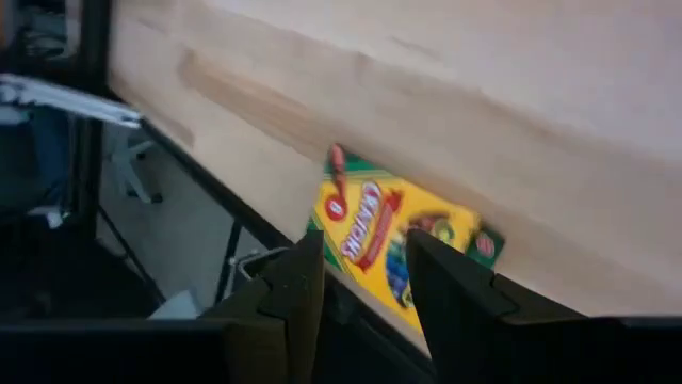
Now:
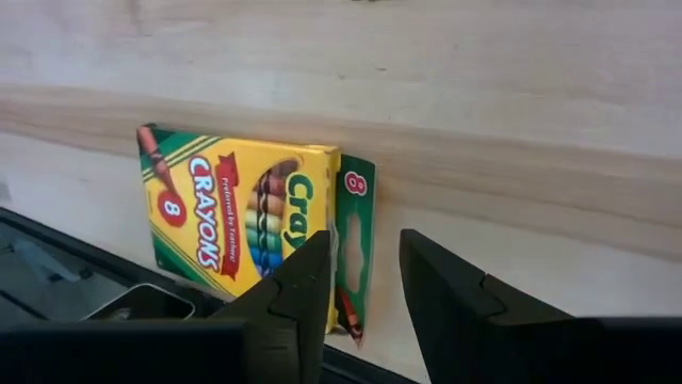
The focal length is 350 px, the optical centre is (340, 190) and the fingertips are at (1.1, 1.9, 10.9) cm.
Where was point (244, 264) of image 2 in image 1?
[378, 265]
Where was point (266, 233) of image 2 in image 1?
[404, 251]
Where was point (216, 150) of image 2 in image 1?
[389, 183]
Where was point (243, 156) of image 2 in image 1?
[409, 195]
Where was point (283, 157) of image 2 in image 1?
[440, 207]
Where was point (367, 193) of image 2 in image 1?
[492, 257]
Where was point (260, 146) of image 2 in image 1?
[425, 194]
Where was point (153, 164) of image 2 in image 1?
[334, 173]
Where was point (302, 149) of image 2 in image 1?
[455, 207]
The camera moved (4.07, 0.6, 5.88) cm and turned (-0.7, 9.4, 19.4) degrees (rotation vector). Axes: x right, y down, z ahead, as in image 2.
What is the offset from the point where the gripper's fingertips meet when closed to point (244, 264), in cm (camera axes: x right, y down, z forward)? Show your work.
In image 1: (378, 265)
Lens distortion: small
Without the rotation = (378, 265) rotated by (0.7, -9.4, -19.4) degrees = (343, 253)
Parallax in x = 343 - 244 = 99 px
Pixels from centre = 343 - 340 = 3 px
Depth = (focal length · move right - pixels from centre · move ahead) / parallax = (350 · 4.07 - 3 · 5.88) / 99 = (1424.5 - 17.64) / 99 = 1406.86 / 99 = 14.2 cm
Right of the camera = (x - centre x) · depth / focal length = (244 - 340) · 14.2 / 350 = -3.9 cm
Down from the camera = (y - centre y) · depth / focal length = (264 - 190) · 14.2 / 350 = 3.0 cm
Offset = (right, down, depth) - fingertips = (-3.9, 3.0, 14.2) - (1.1, 1.9, 10.9) = (-5.0, 1.1, 3.3) cm
Is that point where the fingertips would close? no
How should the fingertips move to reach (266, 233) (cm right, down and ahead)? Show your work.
In image 1: (404, 251)
Lens distortion: small
Without the rotation = (404, 251) rotated by (0.7, -9.4, -19.4) degrees = (362, 231)
Parallax in x = 362 - 266 = 96 px
Pixels from centre = 362 - 340 = 22 px
Depth = (focal length · move right - pixels from centre · move ahead) / parallax = (350 · 4.07 - 22 · 5.88) / 96 = (1424.5 - 129.36) / 96 = 1295.14 / 96 = 13.5 cm
Right of the camera = (x - centre x) · depth / focal length = (266 - 340) · 13.5 / 350 = -2.9 cm
Down from the camera = (y - centre y) · depth / focal length = (233 - 190) · 13.5 / 350 = 1.7 cm
Offset = (right, down, depth) - fingertips = (-2.9, 1.7, 13.5) - (1.1, 1.9, 10.9) = (-4.0, -0.2, 2.6) cm
Is that point where the fingertips would close? no
